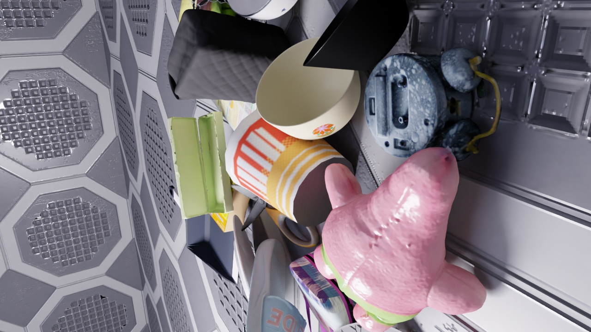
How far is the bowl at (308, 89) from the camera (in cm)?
47.5
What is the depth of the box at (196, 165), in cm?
77.0
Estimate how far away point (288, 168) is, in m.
0.468
